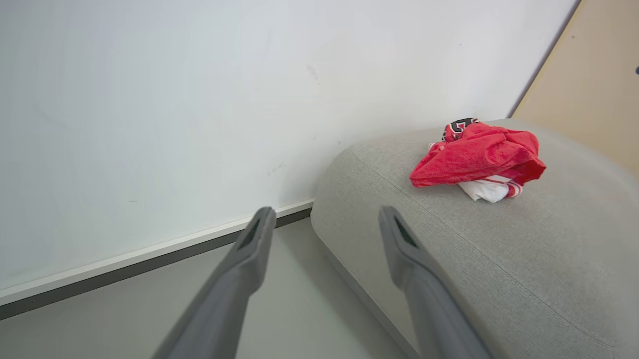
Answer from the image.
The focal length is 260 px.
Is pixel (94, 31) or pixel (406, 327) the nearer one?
pixel (94, 31)
